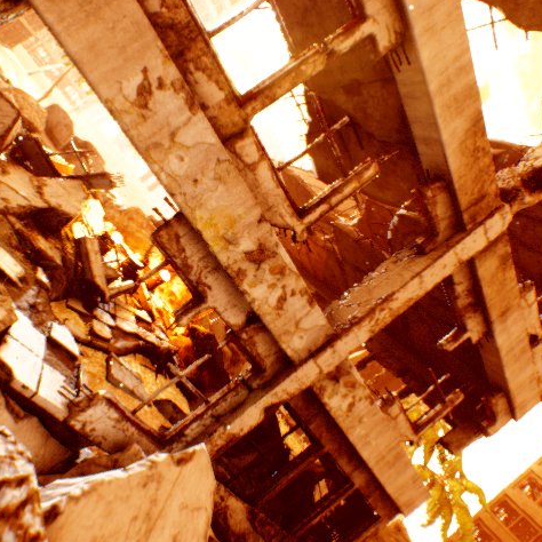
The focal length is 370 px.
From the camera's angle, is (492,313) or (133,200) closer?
(492,313)

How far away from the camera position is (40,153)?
7929 millimetres

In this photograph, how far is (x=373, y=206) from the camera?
14229 millimetres

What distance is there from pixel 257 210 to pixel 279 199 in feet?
1.04

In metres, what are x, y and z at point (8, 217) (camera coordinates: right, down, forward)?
(-4.57, -0.93, 5.98)

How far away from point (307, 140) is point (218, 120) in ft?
16.6

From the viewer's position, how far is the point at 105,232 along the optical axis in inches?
412

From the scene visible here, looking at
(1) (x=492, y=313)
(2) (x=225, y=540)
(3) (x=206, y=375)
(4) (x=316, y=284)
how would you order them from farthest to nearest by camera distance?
1. (4) (x=316, y=284)
2. (3) (x=206, y=375)
3. (1) (x=492, y=313)
4. (2) (x=225, y=540)

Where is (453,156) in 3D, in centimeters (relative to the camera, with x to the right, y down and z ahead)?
(225, -144, 467)

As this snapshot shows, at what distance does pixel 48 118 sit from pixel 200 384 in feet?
43.9

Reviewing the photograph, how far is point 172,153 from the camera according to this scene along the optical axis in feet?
10.7

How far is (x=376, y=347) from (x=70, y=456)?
29.8 ft

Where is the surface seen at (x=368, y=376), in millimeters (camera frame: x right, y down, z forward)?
(6620, 7214, 26305)

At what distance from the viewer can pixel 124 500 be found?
2.91 m

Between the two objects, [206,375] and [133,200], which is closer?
[206,375]

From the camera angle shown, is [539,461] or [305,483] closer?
[305,483]

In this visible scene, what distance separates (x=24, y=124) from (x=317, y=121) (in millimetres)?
11836

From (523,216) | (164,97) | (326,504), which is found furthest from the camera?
(523,216)

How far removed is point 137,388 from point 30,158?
5878mm

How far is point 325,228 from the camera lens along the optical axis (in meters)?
18.5

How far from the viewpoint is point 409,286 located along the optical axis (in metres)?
5.15

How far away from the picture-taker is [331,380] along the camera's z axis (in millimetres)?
5333

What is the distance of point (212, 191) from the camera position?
140 inches
